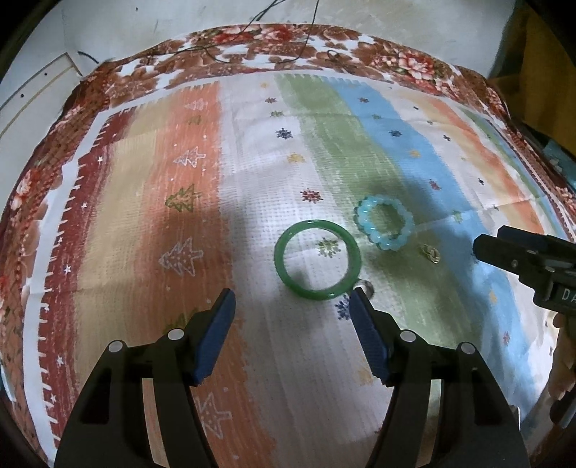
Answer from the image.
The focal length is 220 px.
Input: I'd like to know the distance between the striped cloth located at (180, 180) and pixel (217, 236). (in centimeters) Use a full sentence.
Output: The striped cloth located at (180, 180) and pixel (217, 236) are 9.2 centimeters apart.
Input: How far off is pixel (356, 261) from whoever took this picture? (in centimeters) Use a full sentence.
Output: The distance between the lens and pixel (356, 261) is 19.4 centimeters.
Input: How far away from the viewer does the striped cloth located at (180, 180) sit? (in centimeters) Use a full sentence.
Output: Seen from the camera, the striped cloth located at (180, 180) lies at a depth of 22.3 centimeters.
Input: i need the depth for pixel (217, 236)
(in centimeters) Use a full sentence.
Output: Relative to the camera, pixel (217, 236) sits at a depth of 19.4 centimeters.
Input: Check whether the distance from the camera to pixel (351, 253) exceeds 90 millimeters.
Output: yes
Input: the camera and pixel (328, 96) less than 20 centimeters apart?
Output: no
